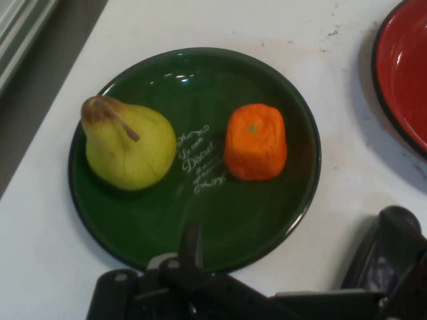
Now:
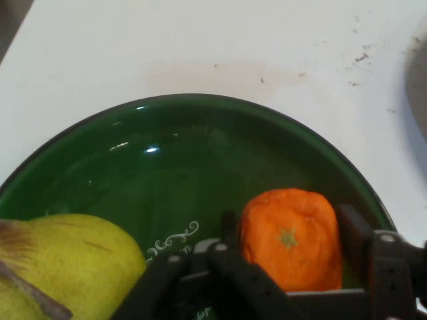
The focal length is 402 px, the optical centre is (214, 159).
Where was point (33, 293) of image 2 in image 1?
[123, 125]
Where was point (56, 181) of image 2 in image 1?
[129, 92]
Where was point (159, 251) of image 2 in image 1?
[184, 139]
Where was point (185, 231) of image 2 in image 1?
[200, 130]
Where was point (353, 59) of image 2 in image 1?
[327, 34]
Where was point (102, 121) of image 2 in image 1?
[158, 60]
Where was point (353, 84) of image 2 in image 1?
[323, 51]
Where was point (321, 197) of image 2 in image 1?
[276, 110]
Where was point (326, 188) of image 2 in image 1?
[287, 111]
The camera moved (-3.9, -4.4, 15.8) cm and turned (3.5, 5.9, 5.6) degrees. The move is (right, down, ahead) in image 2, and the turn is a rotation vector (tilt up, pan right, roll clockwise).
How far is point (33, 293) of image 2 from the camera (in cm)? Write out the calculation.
Match in image 1: (123, 125)
Lens distortion: small
Corrected for the turn = (123, 125) rotated by (-3.5, -5.9, -5.6) degrees = (77, 160)
Parallax in y = 160 - 293 = -133 px
Pixels from centre = 160 - 159 = 1 px
Depth = (focal length × move down - pixels from centre × move ahead) / parallax = (402 × (-4.4) - 1 × 15.8) / (-133) = (-1768.8 - 15.8) / (-133) = -1784.6 / (-133) = 13.4 cm
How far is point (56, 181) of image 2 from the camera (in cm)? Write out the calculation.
Match in image 1: (129, 92)
Lens distortion: small
Corrected for the turn = (129, 92) rotated by (-3.5, -5.9, -5.6) degrees = (80, 126)
Parallax in y = 126 - 181 = -55 px
Pixels from centre = 126 - 159 = -33 px
Depth = (focal length × move down - pixels from centre × move ahead) / parallax = (402 × (-4.4) - (-33) × 15.8) / (-55) = (-1768.8 - (-521.4)) / (-55) = -1247.4 / (-55) = 22.7 cm
